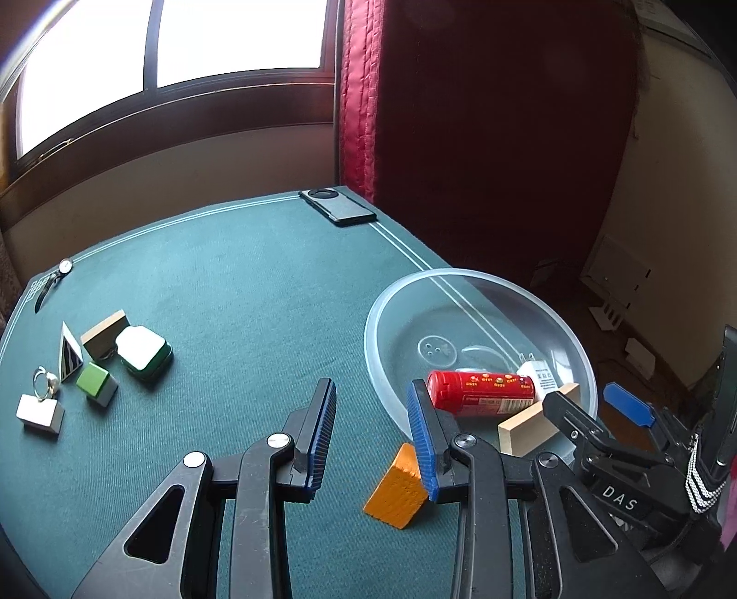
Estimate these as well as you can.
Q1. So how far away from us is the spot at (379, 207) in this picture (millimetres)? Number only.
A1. 521

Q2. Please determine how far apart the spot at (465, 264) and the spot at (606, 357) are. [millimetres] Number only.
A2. 1178

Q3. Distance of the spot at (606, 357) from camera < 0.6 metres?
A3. no

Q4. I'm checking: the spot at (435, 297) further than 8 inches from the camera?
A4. yes

